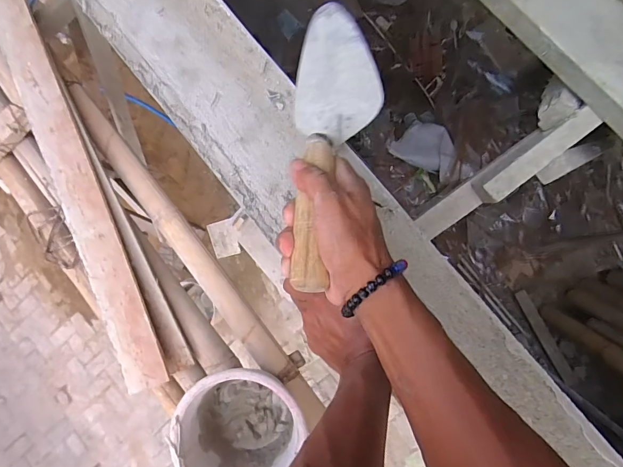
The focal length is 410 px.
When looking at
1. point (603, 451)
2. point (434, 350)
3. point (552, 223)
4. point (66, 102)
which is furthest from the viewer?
point (552, 223)

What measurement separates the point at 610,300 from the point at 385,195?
5.754 ft

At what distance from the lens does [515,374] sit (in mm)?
381

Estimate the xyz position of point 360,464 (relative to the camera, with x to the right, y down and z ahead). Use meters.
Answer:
(0.030, 0.142, 0.252)

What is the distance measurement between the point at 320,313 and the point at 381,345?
3.96 inches

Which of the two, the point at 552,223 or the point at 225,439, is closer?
the point at 225,439

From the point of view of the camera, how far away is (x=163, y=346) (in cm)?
88.3

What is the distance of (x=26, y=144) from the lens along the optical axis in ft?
3.09

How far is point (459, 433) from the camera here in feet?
0.85

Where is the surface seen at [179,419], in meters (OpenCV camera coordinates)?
(-0.240, 0.338, 0.741)

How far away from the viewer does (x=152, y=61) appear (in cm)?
43.6

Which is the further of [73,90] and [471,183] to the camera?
[73,90]

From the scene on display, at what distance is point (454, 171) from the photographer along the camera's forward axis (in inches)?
68.53

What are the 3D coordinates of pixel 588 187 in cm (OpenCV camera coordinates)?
(125.7, -20.8, 185.1)

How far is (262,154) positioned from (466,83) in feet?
6.05

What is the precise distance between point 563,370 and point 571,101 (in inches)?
62.47

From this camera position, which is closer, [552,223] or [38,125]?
[38,125]

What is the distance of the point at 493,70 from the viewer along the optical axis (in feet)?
6.30

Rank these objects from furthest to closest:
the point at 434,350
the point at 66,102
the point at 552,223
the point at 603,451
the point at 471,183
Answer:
the point at 552,223, the point at 66,102, the point at 471,183, the point at 603,451, the point at 434,350

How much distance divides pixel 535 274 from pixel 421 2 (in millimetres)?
1395

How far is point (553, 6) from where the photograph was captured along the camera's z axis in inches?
26.19

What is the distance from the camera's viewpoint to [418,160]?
1.83m

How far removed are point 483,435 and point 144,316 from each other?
755 millimetres
